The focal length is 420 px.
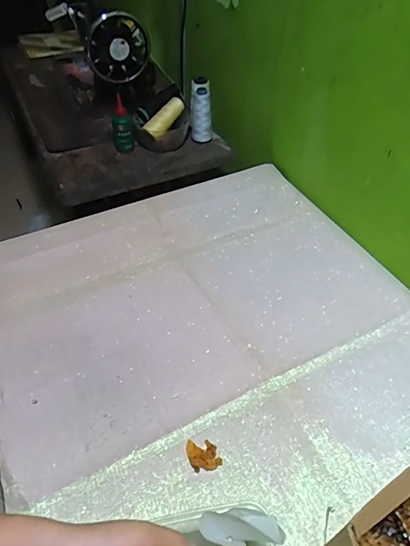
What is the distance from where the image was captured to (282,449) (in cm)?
47.8

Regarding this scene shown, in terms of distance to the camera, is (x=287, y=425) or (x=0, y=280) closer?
(x=287, y=425)

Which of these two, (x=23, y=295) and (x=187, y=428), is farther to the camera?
(x=23, y=295)

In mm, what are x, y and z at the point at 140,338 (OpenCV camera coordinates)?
(-90, 92, 583)

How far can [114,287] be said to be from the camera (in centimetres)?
64.7

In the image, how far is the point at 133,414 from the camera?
0.51 meters

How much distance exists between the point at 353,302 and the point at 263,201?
0.840 ft

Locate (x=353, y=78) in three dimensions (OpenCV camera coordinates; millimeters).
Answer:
(215, -281, 603)

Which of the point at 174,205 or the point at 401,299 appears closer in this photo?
the point at 401,299

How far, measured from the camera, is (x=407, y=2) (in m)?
0.50

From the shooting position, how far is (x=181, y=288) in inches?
25.55

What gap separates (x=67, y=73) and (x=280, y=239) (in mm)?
794

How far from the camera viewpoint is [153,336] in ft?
1.92

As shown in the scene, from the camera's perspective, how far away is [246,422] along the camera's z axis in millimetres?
499

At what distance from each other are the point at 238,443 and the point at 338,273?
311mm

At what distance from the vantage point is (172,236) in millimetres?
710

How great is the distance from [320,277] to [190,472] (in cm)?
34.5

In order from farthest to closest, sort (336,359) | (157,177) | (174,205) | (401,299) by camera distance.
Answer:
(157,177)
(174,205)
(401,299)
(336,359)

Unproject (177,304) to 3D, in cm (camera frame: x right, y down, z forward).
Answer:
(-4.1, 4.7, 62.6)

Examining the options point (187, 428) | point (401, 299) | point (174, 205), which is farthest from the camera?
point (174, 205)

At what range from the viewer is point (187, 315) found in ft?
2.01

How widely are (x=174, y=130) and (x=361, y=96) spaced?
39.0 centimetres

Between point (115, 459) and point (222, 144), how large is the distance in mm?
685
